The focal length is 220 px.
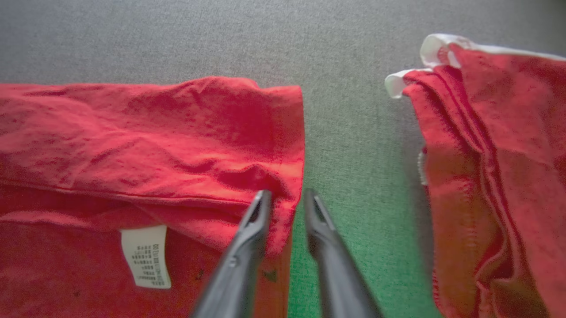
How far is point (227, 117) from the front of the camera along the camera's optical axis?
0.121m

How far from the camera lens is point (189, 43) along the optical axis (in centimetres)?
15.8

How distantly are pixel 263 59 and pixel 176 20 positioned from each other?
0.264 feet

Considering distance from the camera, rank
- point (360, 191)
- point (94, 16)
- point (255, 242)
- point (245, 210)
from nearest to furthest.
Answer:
point (255, 242), point (245, 210), point (360, 191), point (94, 16)

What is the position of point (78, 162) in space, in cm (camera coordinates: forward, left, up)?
(11.3, 10.9, 0.8)

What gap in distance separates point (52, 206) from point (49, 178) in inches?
0.69

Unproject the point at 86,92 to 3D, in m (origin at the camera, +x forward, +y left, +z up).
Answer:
(0.132, 0.123, 0.053)

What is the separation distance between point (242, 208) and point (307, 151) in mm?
56

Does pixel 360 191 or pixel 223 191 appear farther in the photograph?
pixel 360 191

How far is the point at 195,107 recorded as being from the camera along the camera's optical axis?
0.406ft

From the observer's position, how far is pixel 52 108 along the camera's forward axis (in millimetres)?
126

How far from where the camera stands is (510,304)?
7.7cm

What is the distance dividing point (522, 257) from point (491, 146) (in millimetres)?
42

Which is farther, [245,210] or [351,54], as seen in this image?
[351,54]

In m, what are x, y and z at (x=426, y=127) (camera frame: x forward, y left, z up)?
(0.097, -0.064, 0.022)

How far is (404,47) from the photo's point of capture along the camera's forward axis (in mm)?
148

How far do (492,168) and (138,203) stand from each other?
0.158 meters

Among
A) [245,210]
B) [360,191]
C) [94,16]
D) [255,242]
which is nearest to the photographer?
[255,242]

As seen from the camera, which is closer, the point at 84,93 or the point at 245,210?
the point at 245,210

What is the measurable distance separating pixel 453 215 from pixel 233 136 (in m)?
0.112

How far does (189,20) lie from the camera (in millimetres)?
163

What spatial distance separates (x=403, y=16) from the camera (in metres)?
0.156

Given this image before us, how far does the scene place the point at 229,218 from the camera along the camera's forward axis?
0.106 metres
